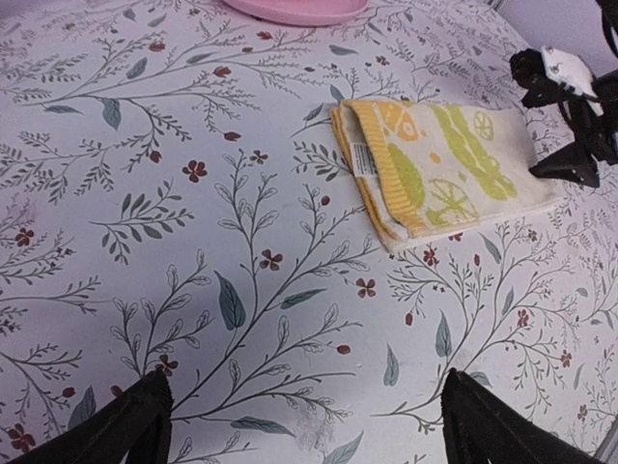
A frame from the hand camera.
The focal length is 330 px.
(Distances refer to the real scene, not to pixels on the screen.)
how far away is the spot at (71, 43) from the spot at (574, 109)
A rough figure will do. Don't use digits.

nineteen inches

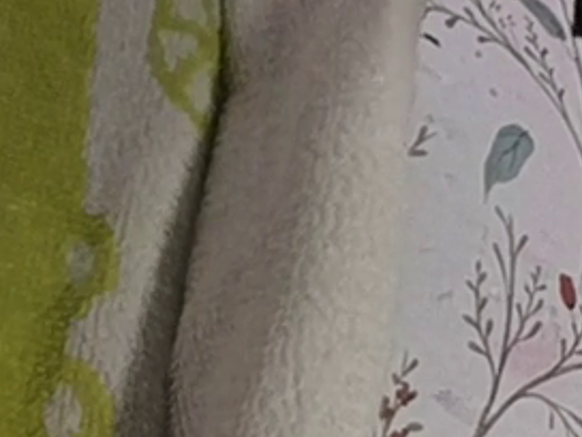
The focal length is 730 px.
how far away is the spot at (565, 285) from the spot at (195, 345)
A rough figure will do. Don't use digits.

four inches

